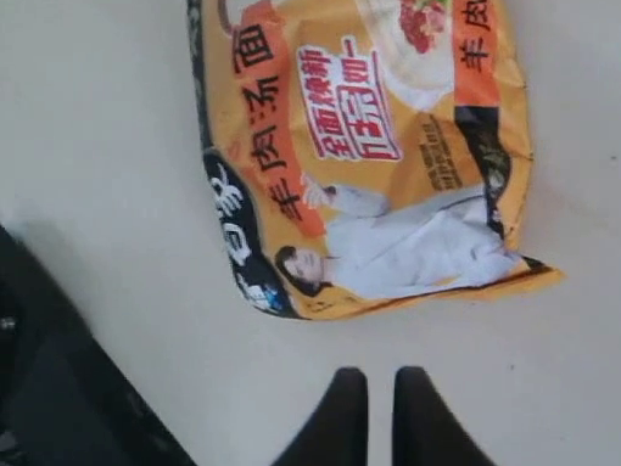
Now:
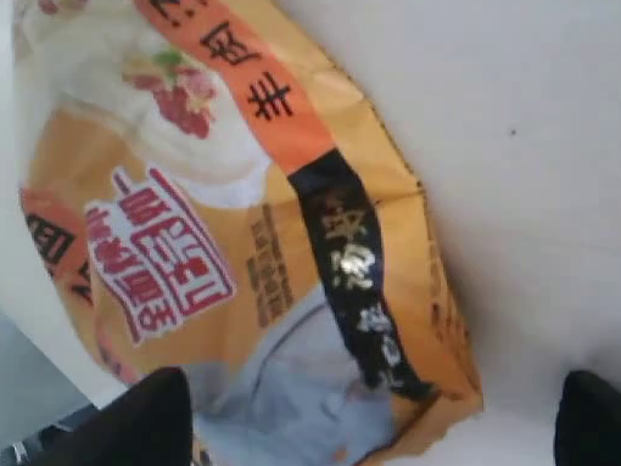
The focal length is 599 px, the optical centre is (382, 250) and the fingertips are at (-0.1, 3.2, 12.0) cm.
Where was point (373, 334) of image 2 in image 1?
[500, 225]
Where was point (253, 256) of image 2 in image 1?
[425, 144]
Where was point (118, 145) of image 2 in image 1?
[357, 20]
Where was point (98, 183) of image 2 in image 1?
[329, 36]
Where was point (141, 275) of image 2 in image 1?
[331, 114]
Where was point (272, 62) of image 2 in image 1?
[492, 36]
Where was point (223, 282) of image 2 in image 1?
[393, 149]
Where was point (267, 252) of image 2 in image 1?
[437, 146]
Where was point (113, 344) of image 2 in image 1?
[297, 149]
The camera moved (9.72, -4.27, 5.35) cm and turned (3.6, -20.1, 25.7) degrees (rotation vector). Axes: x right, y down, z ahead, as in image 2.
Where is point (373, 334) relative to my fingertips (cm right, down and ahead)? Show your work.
In image 1: (500, 225)
Lens distortion: small
Corrected for the turn = (500, 225) rotated by (-3.6, 20.1, -25.7) degrees = (718, 155)
Parallax in x = 718 - 373 = 345 px
Pixels from centre = 718 - 382 = 336 px
Depth = (focal length * move right - pixels from centre * move ahead) / parallax = (599 * 9.72 - 336 * 5.35) / 345 = (5822.28 - 1797.6) / 345 = 4024.68 / 345 = 11.7 cm
Right of the camera = (x - centre x) * depth / focal length = (373 - 382) * 11.7 / 599 = -0.2 cm
Down from the camera = (y - centre y) * depth / focal length = (334 - 250) * 11.7 / 599 = 1.6 cm
From the fingertips = (right, down, depth) - fingertips = (-0.2, 1.6, 11.7) - (-0.1, 3.2, 12.0) = (-0.1, -1.6, -0.3) cm
Between the fingers? maybe
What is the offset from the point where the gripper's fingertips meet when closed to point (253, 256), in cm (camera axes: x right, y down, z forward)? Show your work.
In image 1: (425, 144)
Lens distortion: small
Corrected for the turn = (425, 144) rotated by (-3.6, 20.1, -25.7) degrees = (594, 118)
Parallax in x = 594 - 253 = 341 px
Pixels from centre = 594 - 382 = 212 px
Depth = (focal length * move right - pixels from centre * move ahead) / parallax = (599 * 9.72 - 212 * 5.35) / 341 = (5822.28 - 1134.2) / 341 = 4688.08 / 341 = 13.7 cm
Right of the camera = (x - centre x) * depth / focal length = (253 - 382) * 13.7 / 599 = -3.0 cm
Down from the camera = (y - centre y) * depth / focal length = (256 - 250) * 13.7 / 599 = 0.1 cm
From the fingertips = (right, down, depth) - fingertips = (-3.0, 0.1, 13.7) - (-0.1, 3.2, 12.0) = (-2.9, -3.1, 1.7) cm
Between the fingers? no
